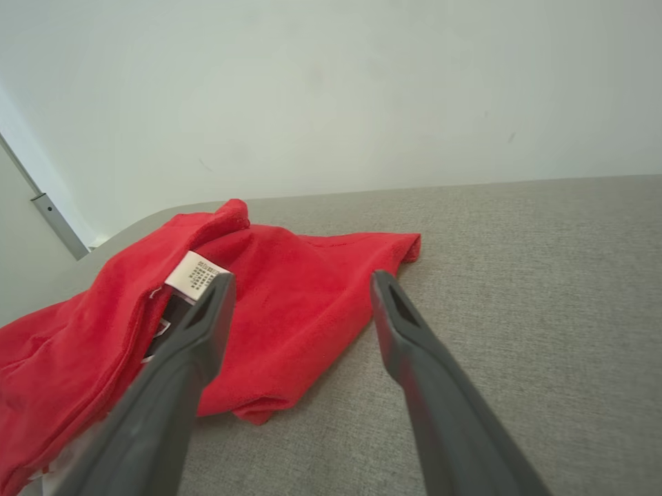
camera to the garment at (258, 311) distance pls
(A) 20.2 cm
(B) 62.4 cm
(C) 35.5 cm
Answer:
(A)
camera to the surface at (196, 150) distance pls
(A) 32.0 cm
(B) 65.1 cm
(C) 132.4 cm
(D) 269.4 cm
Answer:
(B)
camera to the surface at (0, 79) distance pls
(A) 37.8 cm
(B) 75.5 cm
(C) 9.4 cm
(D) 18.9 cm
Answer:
(B)
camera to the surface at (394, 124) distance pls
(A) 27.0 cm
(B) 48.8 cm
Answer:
(B)
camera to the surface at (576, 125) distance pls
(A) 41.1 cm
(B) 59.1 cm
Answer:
(A)
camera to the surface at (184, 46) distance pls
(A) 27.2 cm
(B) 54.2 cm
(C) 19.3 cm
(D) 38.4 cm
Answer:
(B)
